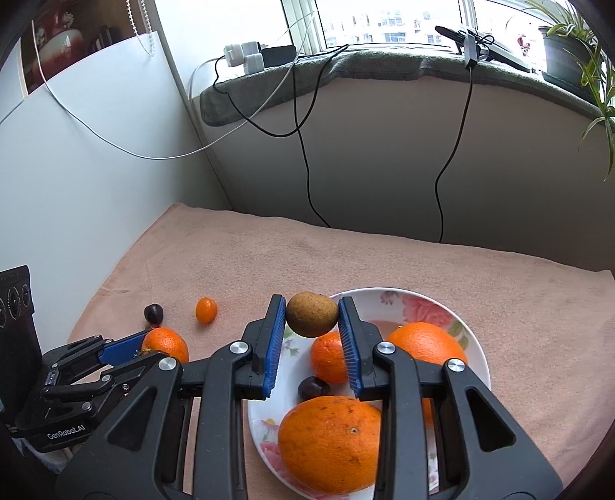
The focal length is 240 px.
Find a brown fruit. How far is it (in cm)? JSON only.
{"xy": [312, 314], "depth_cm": 11.1}
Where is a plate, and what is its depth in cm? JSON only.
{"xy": [477, 346], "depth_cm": 13.1}
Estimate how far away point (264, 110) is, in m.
0.358
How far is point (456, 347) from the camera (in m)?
0.116
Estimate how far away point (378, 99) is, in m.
0.273
